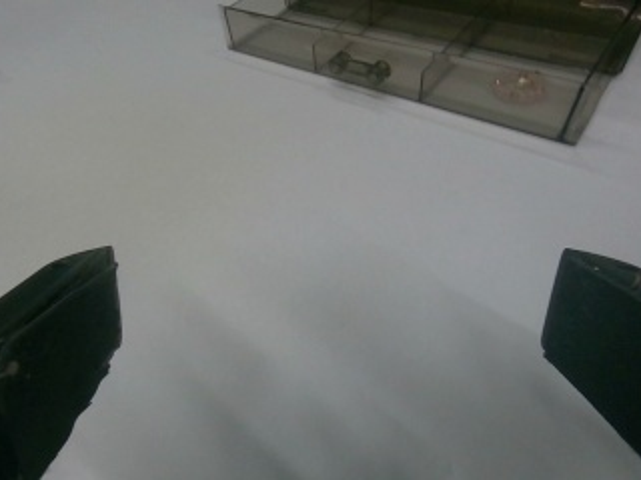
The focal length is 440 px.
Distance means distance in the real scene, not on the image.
dist pixel (x=193, y=103) to pixel (x=377, y=275) ... 169 millimetres
lens-to-pixel (x=323, y=435) distance ... 132 millimetres
distance pixel (x=419, y=163) to pixel (x=589, y=293) ... 140 millimetres
pixel (x=419, y=163) distance from lens ... 213 millimetres
pixel (x=377, y=275) vs pixel (x=445, y=433) nearer ... pixel (x=445, y=433)
lens-to-pixel (x=193, y=103) distance ... 264 millimetres
pixel (x=589, y=293)/pixel (x=617, y=95) farther from lens ... pixel (x=617, y=95)
